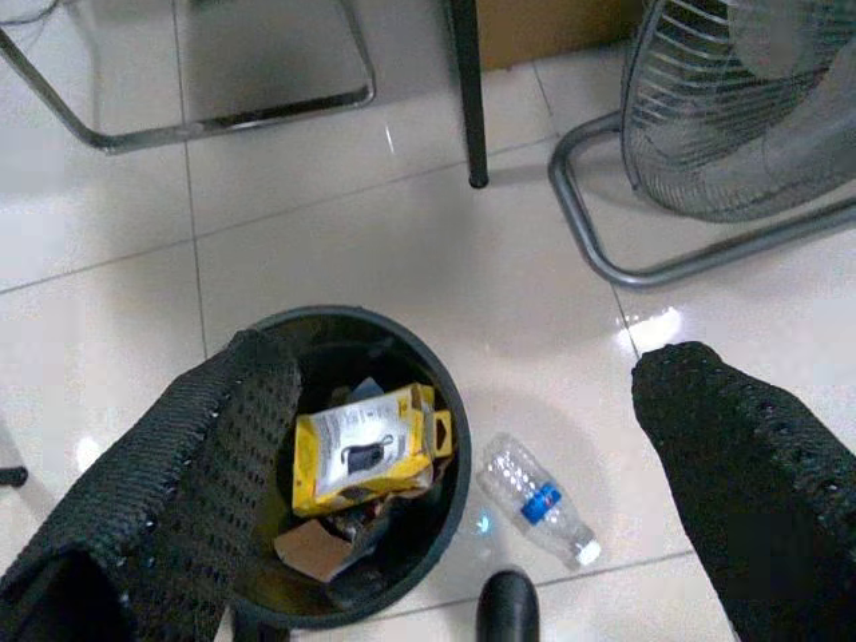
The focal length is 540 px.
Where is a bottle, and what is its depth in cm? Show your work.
Pixel: (539, 507)
Opposite edges: (486, 450), (591, 562)
Size in pixels = sqrt((591 - 486)^2 + (562 - 450)^2) = 154 px
Real size: about 16.9 cm
Depth = focal length * real size / size in pixels = 540 * 16.9 / 154 = 59.3 cm
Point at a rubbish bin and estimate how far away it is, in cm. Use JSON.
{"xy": [277, 589], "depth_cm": 44.2}
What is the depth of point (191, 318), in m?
0.758
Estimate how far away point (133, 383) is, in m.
0.745
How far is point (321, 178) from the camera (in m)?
0.786
